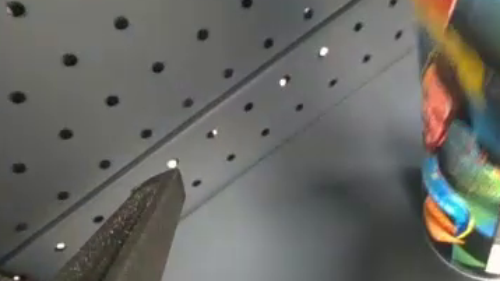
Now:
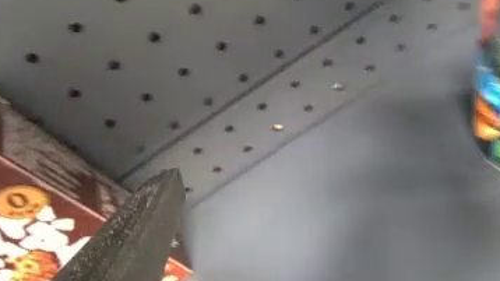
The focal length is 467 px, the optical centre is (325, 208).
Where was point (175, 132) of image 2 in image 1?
[66, 202]
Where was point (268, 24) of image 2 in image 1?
[174, 71]
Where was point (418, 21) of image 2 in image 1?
[351, 54]
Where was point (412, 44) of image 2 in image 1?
[345, 78]
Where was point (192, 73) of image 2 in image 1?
[77, 134]
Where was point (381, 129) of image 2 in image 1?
[318, 178]
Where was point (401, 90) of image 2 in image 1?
[337, 131]
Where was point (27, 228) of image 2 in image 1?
out of view
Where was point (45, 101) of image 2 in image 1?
out of view
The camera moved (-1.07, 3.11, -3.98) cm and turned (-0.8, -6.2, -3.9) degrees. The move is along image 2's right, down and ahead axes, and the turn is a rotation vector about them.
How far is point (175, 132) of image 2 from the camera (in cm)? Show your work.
Match in image 1: (66, 202)
Lens distortion: small
With the camera's turn undone = (66, 202) rotated by (0.8, 6.2, 3.9) degrees = (130, 181)
Disparity in y = 181 − 132 = 49 px
Pixels from centre = 181 − 208 = -27 px
Depth = (focal length × move down − pixels from centre × move ahead) / disparity = (467 × 3.11 − (-27) × (-3.98)) / 49 = (1452.37 − 107.46) / 49 = 1344.91 / 49 = 27.4 cm
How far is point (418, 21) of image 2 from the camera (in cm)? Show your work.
Match in image 1: (351, 54)
Lens distortion: small
With the camera's turn undone = (351, 54) rotated by (0.8, 6.2, 3.9) degrees = (413, 49)
Disparity in y = 49 − 21 = 28 px
Pixels from centre = 49 − 208 = -159 px
Depth = (focal length × move down − pixels from centre × move ahead) / disparity = (467 × 3.11 − (-159) × (-3.98)) / 28 = (1452.37 − 632.82) / 28 = 819.55 / 28 = 29.3 cm
